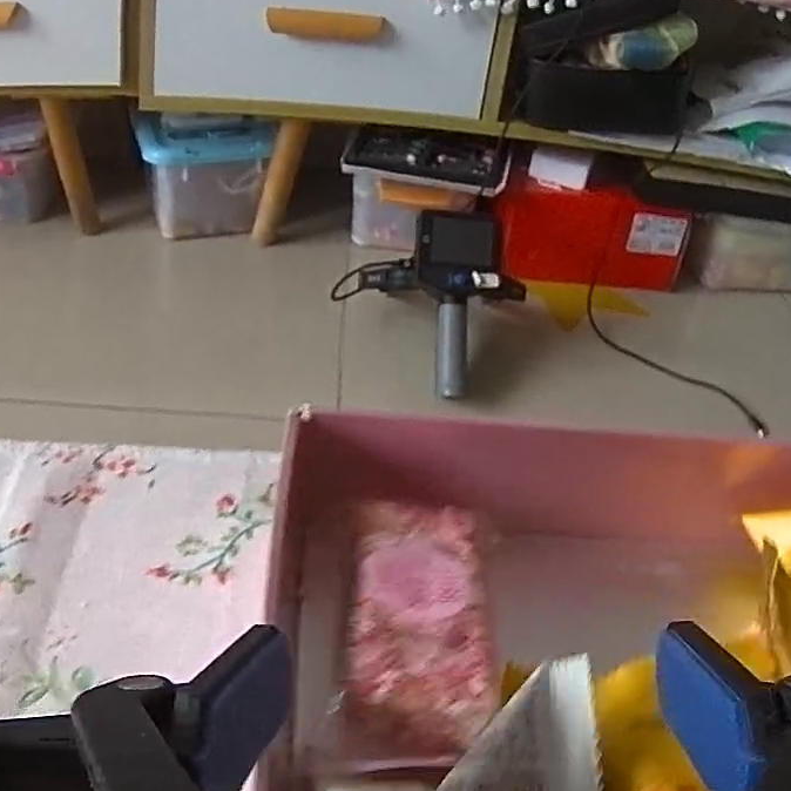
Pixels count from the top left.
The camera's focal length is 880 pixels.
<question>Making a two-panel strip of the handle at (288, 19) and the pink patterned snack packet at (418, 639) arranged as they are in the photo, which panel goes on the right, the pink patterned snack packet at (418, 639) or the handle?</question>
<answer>The pink patterned snack packet</answer>
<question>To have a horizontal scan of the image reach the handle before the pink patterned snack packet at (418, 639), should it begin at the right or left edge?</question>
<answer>Left</answer>
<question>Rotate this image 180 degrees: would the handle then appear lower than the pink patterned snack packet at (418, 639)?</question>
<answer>Yes</answer>
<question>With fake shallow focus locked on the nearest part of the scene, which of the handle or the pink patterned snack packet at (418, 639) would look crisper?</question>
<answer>The pink patterned snack packet</answer>
